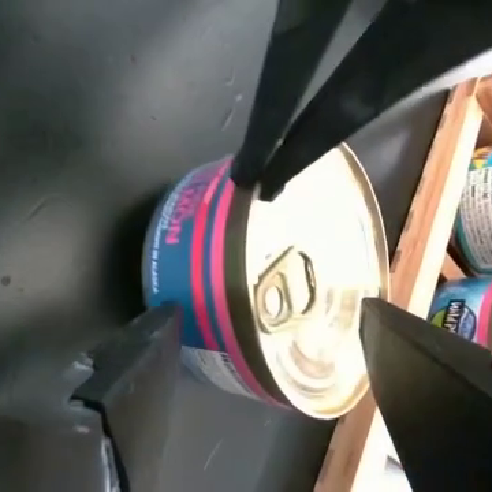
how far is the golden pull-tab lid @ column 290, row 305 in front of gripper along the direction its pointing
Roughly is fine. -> I'd say 2cm.
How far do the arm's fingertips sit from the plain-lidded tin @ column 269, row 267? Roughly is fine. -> roughly 2cm
